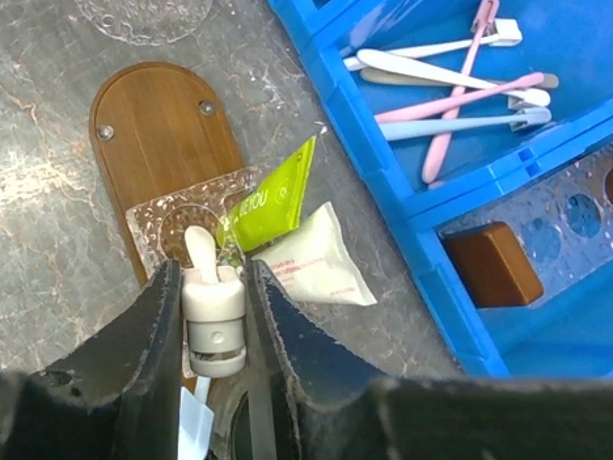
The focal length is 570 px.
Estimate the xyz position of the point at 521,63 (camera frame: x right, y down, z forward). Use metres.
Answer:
(0.196, -0.155, 0.552)

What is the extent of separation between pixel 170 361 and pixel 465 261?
392mm

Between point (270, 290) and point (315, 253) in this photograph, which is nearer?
point (270, 290)

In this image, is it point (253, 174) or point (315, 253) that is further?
point (253, 174)

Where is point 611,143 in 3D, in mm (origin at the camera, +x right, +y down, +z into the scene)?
(238, -70, 485)

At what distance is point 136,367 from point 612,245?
464mm

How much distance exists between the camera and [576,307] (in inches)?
20.59

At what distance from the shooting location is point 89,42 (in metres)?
0.418

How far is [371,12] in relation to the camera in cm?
40.4

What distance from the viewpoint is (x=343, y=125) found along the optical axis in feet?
1.457

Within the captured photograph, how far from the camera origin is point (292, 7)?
1.400 feet

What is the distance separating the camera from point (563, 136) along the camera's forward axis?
41.2 cm

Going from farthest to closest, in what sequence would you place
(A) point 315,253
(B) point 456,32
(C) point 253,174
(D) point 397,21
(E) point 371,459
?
(B) point 456,32 → (D) point 397,21 → (C) point 253,174 → (A) point 315,253 → (E) point 371,459

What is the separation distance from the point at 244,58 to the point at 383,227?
0.181 m

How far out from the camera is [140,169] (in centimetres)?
39.1

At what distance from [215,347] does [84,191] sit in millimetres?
313

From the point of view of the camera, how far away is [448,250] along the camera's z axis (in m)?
0.458

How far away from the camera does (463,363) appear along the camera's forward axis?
1.485 feet

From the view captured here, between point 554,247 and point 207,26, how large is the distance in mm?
317

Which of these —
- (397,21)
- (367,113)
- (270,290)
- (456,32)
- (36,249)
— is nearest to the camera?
(270,290)

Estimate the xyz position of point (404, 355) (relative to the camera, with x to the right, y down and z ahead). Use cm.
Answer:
(7.5, 9.9, 46.9)

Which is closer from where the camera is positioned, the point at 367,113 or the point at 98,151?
the point at 98,151

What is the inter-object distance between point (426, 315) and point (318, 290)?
0.217m
